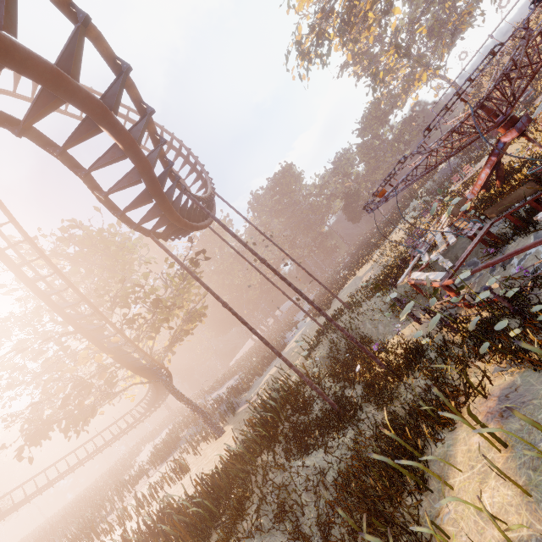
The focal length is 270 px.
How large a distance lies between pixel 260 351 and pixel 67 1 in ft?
150

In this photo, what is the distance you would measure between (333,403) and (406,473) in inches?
164

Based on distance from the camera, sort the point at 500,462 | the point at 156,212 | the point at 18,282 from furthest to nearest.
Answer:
the point at 18,282, the point at 156,212, the point at 500,462

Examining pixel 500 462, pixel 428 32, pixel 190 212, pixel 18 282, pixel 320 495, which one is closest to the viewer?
pixel 500 462

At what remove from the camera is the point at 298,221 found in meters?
64.1

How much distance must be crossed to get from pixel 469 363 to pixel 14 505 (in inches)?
1583

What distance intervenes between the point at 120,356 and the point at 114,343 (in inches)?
77.3

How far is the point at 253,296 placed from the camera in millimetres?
70250

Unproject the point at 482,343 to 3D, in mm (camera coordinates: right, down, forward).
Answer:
(5105, 1749, 6547)

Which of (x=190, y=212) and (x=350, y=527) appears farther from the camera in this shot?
(x=190, y=212)

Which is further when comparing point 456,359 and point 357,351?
point 357,351

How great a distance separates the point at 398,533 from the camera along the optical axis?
4.83 metres

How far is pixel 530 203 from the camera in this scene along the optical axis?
24.6 ft

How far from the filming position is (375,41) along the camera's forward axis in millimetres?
52719

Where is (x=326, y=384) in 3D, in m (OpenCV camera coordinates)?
(2.28, 4.65, 11.14)

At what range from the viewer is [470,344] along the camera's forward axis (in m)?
7.09

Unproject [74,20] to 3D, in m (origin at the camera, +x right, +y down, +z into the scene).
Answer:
(-3.24, -4.12, 4.46)

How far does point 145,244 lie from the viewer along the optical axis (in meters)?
25.6

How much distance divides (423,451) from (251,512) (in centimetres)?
502

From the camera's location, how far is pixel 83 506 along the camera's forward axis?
93.6ft

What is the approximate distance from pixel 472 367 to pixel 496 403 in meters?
1.64

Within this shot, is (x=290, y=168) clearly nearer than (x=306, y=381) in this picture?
No

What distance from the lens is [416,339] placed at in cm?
873
